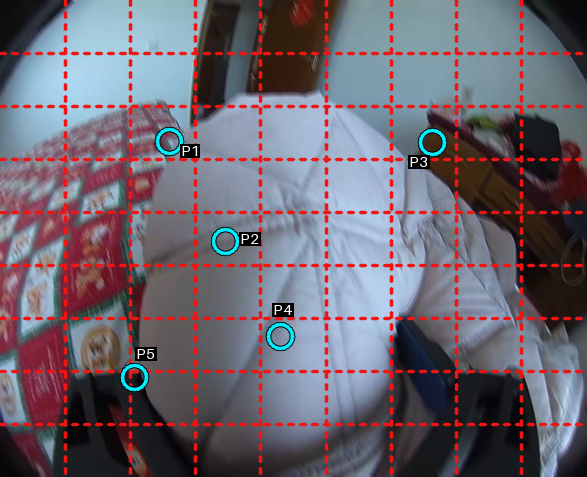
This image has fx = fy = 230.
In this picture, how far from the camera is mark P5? 54 mm.
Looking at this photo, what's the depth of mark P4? 60 mm.
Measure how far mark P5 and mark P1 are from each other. 541 mm.
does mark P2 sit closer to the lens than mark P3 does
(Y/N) Y.
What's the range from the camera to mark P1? 427 mm.
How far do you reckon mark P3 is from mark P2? 971 mm.
